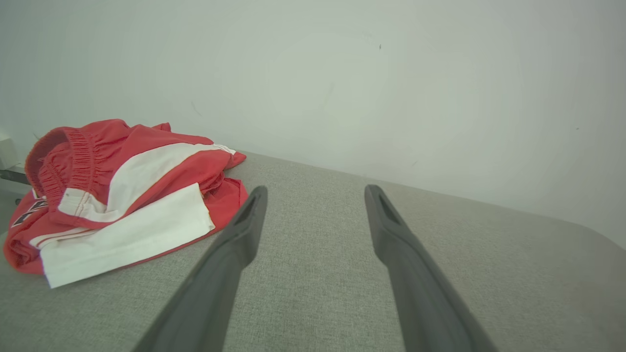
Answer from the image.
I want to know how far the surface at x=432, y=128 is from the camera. 59.4 cm
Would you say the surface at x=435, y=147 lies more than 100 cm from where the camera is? no
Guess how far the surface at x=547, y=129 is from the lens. 58.5 cm
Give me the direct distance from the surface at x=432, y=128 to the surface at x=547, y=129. 30.1 cm
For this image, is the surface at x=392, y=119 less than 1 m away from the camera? yes
